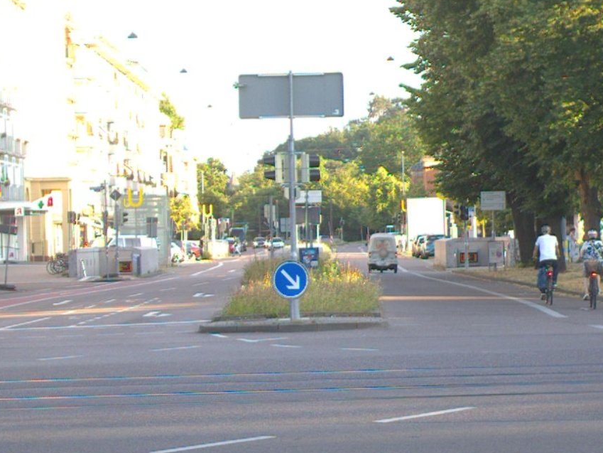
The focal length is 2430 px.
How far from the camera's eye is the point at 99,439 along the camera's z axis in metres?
18.5

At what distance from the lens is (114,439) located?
18495 millimetres

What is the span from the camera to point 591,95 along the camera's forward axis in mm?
59383

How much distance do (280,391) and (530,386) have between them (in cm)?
247

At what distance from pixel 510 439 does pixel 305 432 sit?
1.76 m

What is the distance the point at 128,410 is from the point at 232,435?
3005 mm

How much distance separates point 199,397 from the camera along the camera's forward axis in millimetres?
23364

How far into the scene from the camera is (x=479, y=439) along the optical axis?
1828 cm

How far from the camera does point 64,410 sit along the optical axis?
21885mm

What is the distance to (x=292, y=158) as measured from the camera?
46.2 metres

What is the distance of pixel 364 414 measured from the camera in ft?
66.9

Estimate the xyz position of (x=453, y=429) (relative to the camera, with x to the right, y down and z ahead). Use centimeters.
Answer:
(121, 159, 1923)

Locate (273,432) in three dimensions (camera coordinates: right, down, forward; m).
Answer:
(-0.22, 1.61, 19.14)

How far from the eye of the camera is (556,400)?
2180 cm

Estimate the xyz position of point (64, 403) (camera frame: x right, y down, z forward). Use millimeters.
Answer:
(-2230, 1653, 22882)
